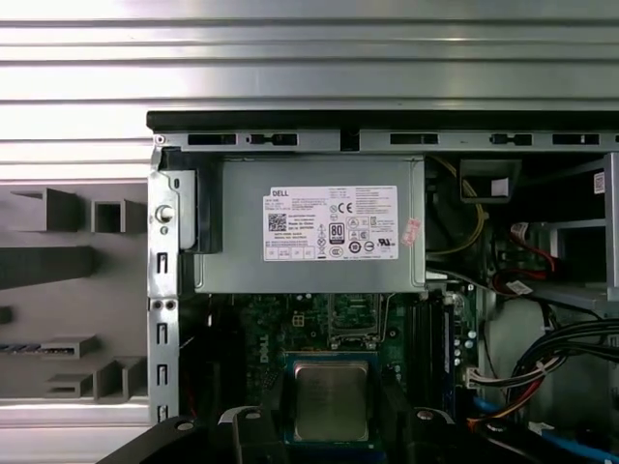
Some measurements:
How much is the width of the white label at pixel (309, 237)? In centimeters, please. Roughly 4.2 centimeters
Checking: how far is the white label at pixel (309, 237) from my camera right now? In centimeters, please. Roughly 22.1 centimeters
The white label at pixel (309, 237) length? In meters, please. Roughly 0.078 meters
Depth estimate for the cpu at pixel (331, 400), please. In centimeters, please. Roughly 15.1 centimeters
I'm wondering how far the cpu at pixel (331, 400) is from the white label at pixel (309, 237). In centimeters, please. Roughly 9.6 centimeters
